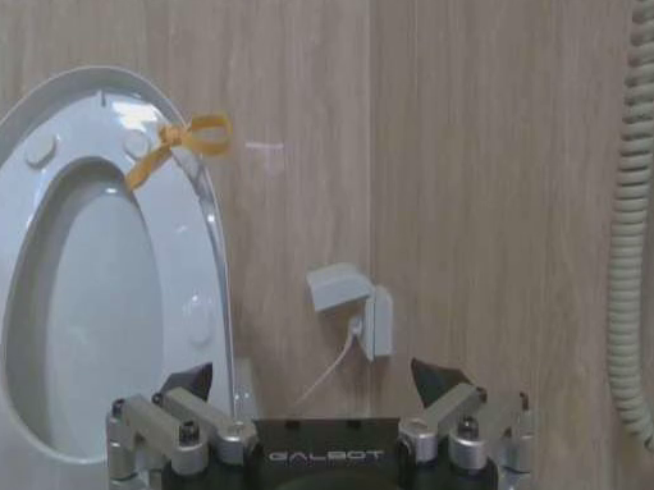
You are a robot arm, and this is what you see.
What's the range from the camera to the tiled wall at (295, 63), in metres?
Roughly 0.868 metres from the viewpoint.
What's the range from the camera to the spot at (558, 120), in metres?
Roughly 0.375 metres from the viewpoint.
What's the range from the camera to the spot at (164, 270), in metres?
Roughly 0.535 metres from the viewpoint.
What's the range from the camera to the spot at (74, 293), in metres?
Roughly 0.568 metres from the viewpoint.
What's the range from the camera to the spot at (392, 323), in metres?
Roughly 0.764 metres from the viewpoint.
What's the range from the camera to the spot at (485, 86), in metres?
Roughly 0.482 metres from the viewpoint.
